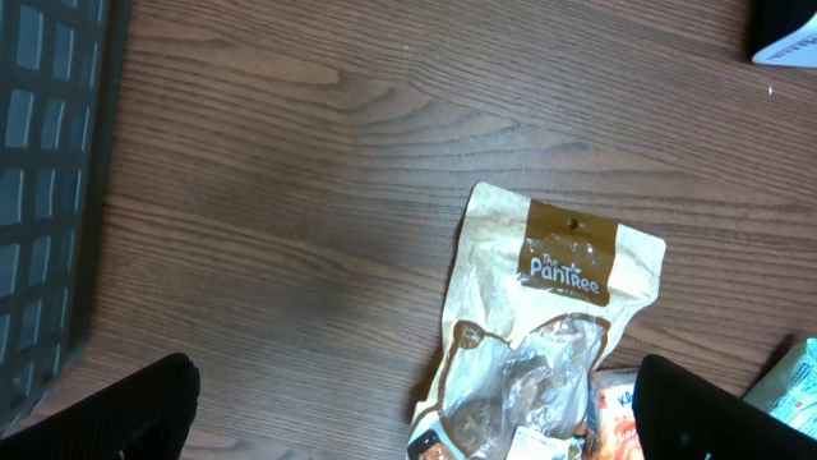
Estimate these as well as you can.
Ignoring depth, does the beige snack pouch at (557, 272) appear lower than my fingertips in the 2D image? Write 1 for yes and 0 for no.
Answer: 0
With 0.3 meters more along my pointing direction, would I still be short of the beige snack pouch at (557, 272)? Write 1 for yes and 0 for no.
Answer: 0
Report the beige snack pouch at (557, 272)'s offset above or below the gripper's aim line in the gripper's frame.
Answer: down: 0.080 meters
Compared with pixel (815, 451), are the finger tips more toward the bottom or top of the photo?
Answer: top
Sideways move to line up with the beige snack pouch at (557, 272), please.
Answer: right: 0.102 meters
